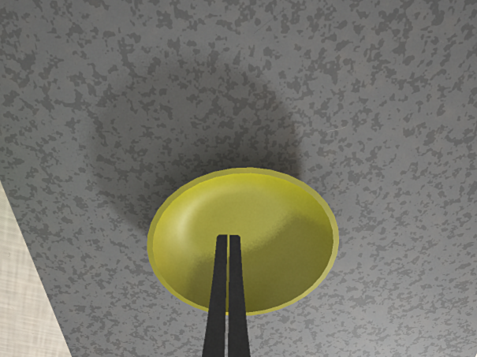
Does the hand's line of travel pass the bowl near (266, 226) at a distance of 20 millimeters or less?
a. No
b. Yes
a
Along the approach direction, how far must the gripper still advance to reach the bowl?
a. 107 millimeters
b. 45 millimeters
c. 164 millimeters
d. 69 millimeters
d
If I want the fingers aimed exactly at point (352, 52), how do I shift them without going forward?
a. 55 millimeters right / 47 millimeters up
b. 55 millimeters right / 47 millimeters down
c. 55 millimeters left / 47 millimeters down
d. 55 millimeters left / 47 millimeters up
a
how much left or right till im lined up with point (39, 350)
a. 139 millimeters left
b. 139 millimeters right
a
